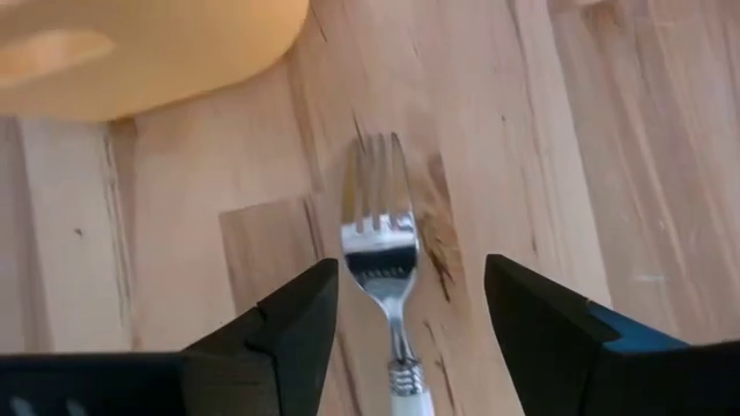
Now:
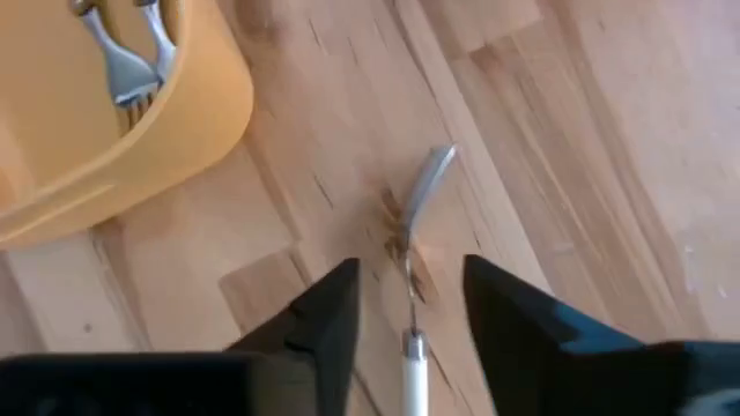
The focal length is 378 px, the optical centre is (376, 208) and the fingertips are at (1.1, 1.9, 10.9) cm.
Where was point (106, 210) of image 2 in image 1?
[121, 107]
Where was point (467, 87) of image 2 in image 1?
[568, 47]
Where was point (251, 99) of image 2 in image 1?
[303, 13]
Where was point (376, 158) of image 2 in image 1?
[432, 116]
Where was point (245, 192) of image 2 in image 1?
[273, 121]
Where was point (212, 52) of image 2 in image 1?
out of view
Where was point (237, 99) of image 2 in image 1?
[285, 8]
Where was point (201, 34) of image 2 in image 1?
out of view
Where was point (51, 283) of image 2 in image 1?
[56, 175]
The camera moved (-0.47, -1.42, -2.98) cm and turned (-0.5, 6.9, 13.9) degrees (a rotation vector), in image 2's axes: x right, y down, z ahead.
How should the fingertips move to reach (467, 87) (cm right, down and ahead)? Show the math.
In image 1: (568, 47)
Lens distortion: small
With the camera's turn undone = (568, 47) rotated by (0.5, -6.9, -13.9) degrees = (473, 16)
Shift in y = 16 - 87 = -71 px
Pixels from centre = 16 - 208 = -192 px
Depth = (focal length × move down - pixels from centre × move ahead) / shift = (378 × (-1.42) - (-192) × (-2.98)) / (-71) = (-536.76 - 572.16) / (-71) = -1108.92 / (-71) = 15.6 cm
Right of the camera = (x - centre x) × depth / focal length = (467 - 376) × 15.6 / 378 = 3.8 cm
Down from the camera = (y - centre y) × depth / focal length = (87 - 208) × 15.6 / 378 = -5.0 cm
Offset = (right, down, depth) - fingertips = (3.8, -5.0, 15.6) - (1.1, 1.9, 10.9) = (2.7, -6.9, 4.7) cm
Between the fingers? no
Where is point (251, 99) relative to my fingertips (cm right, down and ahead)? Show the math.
In image 1: (303, 13)
Lens distortion: small
With the camera's turn undone = (303, 13) rotated by (0.5, -6.9, -13.9) degrees = (207, 31)
Shift in y = 31 - 99 = -68 px
Pixels from centre = 31 - 208 = -177 px
Depth = (focal length × move down - pixels from centre × move ahead) / shift = (378 × (-1.42) - (-177) × (-2.98)) / (-68) = (-536.76 - 527.46) / (-68) = -1064.22 / (-68) = 15.7 cm
Right of the camera = (x - centre x) × depth / focal length = (251 - 376) × 15.7 / 378 = -5.2 cm
Down from the camera = (y - centre y) × depth / focal length = (99 - 208) × 15.7 / 378 = -4.5 cm
Offset = (right, down, depth) - fingertips = (-5.2, -4.5, 15.7) - (1.1, 1.9, 10.9) = (-6.3, -6.4, 4.8) cm
Between the fingers? no
